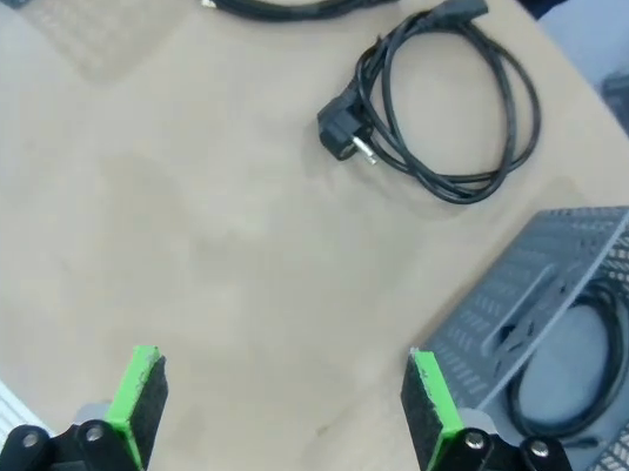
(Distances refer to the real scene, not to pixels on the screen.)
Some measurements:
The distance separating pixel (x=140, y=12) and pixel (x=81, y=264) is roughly 22cm.
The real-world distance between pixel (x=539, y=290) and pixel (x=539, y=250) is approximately 4cm.
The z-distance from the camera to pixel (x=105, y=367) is 33cm.
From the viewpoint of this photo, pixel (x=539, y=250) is 29cm away.
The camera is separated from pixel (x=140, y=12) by 31cm.
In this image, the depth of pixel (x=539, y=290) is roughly 27cm.
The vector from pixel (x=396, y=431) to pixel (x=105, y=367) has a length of 26cm.
